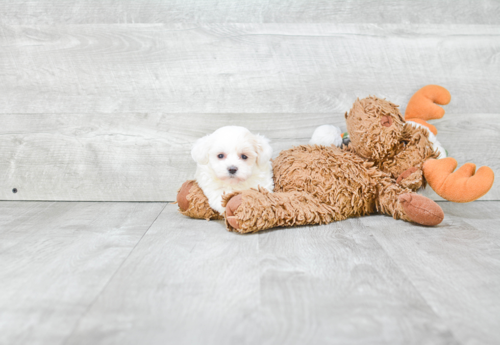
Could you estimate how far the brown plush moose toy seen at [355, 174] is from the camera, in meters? ~0.684 m
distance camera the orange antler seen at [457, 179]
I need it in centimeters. ~65.7 cm
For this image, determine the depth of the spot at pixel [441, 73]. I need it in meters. ~0.796 m
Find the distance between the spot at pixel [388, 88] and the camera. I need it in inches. ~31.2 in
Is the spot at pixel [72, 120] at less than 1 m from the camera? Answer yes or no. yes
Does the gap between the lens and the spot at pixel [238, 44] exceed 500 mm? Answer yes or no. yes
